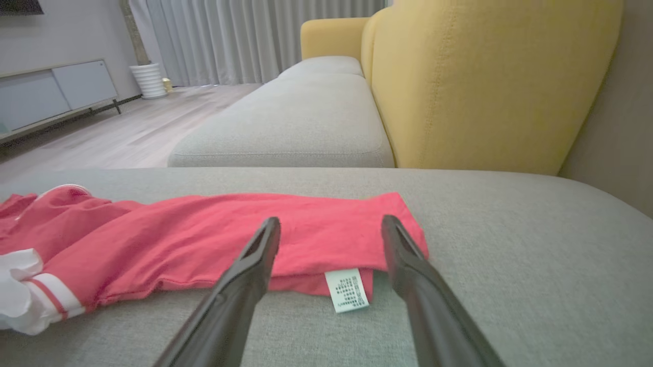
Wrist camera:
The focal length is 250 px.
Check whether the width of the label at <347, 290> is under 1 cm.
no
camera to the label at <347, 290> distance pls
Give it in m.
0.186
